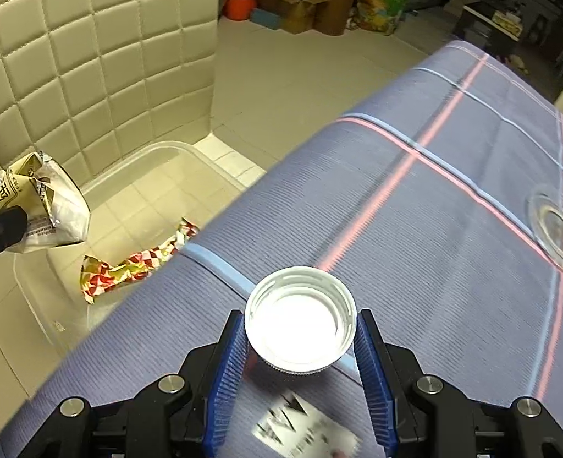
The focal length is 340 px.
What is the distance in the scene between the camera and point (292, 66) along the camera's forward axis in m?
1.71

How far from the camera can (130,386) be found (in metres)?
0.13

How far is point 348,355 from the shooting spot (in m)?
0.15

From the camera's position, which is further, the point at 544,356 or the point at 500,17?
the point at 500,17

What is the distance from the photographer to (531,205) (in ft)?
0.78

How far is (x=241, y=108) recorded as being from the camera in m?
1.44

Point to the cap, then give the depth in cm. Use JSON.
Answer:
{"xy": [299, 328], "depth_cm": 12.2}

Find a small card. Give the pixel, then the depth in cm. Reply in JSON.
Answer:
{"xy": [307, 441], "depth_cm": 12.6}

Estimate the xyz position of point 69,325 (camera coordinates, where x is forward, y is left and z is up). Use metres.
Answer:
(0.394, 0.298, -0.130)

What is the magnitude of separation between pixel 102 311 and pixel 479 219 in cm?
44.4

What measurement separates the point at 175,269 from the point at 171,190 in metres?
0.35

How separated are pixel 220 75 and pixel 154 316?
1.65 metres

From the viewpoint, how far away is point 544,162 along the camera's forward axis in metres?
0.29

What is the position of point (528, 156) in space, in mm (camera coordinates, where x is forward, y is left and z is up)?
(282, -258, 80)

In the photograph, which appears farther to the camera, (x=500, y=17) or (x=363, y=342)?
(x=500, y=17)

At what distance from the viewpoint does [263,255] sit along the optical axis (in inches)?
6.88

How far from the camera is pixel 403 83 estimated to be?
309mm

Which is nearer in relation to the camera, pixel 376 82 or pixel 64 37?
pixel 64 37

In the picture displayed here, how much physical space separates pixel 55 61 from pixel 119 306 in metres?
0.35
